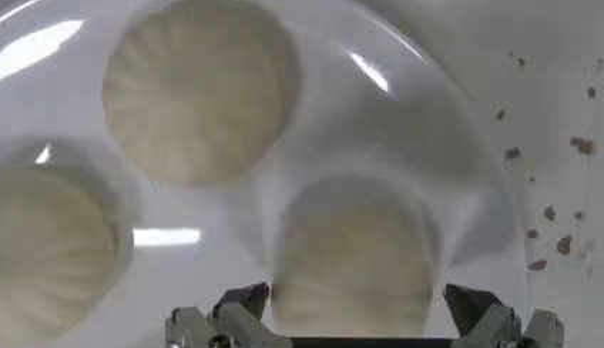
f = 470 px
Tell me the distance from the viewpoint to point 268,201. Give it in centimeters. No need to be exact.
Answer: 24 cm.
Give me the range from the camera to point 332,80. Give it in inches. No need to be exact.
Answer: 9 in.
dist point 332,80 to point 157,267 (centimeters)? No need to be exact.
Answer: 13 cm.
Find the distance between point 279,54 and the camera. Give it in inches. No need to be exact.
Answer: 9 in.
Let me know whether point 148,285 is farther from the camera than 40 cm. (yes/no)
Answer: No.
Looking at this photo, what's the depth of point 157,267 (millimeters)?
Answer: 245 mm.
